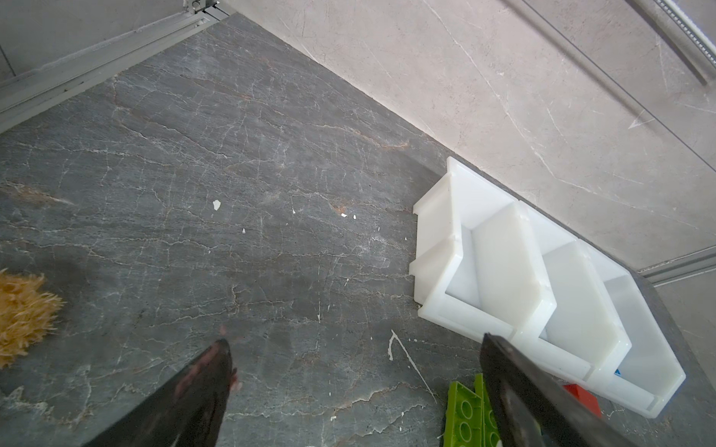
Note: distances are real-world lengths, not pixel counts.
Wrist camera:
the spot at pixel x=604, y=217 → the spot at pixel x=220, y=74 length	32 inches
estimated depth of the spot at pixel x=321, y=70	17 inches
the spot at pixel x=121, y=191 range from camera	8 inches
